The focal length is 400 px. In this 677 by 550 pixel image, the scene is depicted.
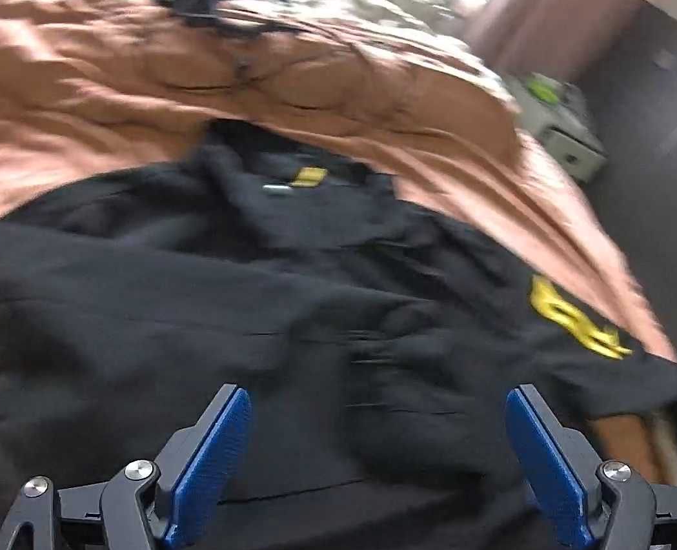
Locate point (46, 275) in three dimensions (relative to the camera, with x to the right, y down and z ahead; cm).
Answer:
(-21.1, -0.1, 23.0)

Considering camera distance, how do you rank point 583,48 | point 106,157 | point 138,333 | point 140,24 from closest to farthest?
1. point 138,333
2. point 106,157
3. point 140,24
4. point 583,48

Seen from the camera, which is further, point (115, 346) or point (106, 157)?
point (106, 157)

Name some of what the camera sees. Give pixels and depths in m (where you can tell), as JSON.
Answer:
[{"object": "orange bedspread", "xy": [17, 92]}, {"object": "black jacket", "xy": [243, 299], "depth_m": 0.294}, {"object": "small bedside cabinet", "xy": [566, 131], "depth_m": 1.222}]

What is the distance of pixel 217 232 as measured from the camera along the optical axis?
0.326m

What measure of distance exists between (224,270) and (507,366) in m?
0.276

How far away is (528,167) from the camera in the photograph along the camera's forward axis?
71.6 centimetres

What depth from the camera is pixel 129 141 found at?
361mm

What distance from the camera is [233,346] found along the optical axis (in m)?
0.267

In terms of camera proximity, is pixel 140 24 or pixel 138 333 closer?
pixel 138 333

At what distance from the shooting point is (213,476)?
0.281 ft

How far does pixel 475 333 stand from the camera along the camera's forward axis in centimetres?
37.0

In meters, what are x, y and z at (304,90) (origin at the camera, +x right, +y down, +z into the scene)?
(-0.047, -0.241, 0.481)

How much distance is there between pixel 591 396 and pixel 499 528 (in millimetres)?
183

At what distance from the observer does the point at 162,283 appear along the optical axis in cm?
27.5

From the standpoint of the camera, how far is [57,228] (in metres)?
0.262

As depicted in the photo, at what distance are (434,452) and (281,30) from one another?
53.1 cm

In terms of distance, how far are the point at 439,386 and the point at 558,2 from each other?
1572 mm
